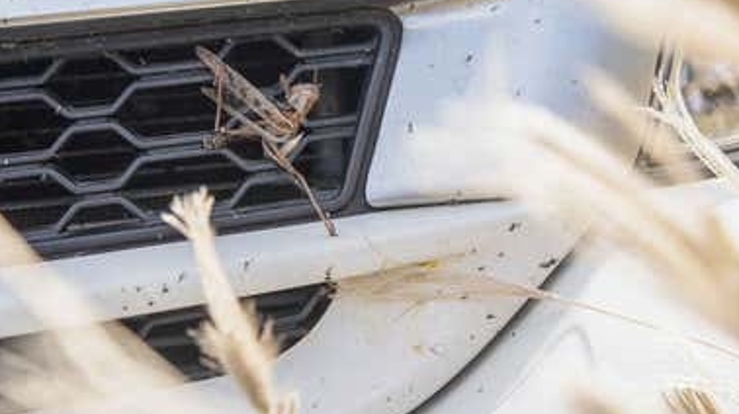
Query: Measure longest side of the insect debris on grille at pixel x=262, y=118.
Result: 0.079 m
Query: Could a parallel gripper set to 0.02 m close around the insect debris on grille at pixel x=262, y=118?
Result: No
